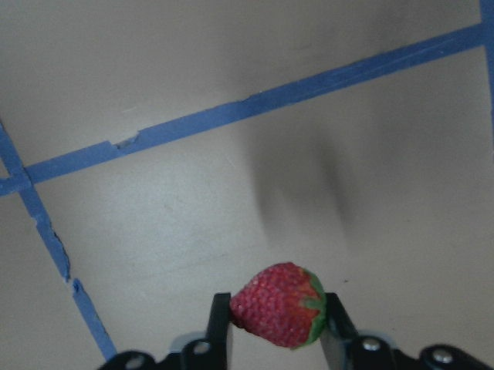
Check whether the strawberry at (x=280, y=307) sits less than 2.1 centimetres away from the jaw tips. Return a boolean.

False

